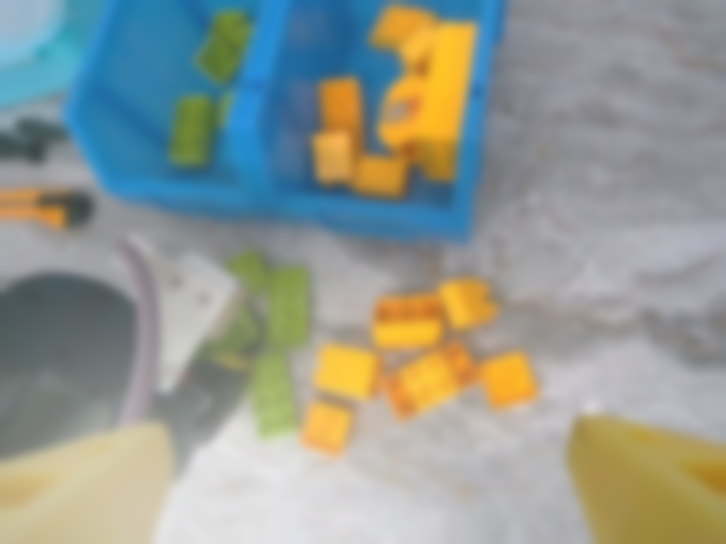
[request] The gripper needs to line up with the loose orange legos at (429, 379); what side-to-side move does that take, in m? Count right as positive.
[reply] +0.044
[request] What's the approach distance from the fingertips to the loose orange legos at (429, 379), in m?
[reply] 0.176
